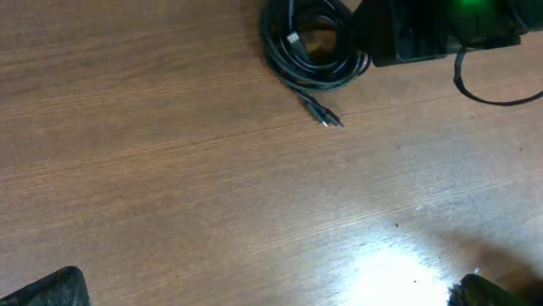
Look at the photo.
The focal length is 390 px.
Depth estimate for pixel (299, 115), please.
The depth of pixel (299, 115) is 35.5 cm.

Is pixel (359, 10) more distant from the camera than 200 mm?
yes

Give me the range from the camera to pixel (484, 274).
From the lens, pixel (484, 274) is about 42.3 cm away.

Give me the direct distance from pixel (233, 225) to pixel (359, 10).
Pixel (233, 225) and pixel (359, 10) sit about 20.8 cm from each other.

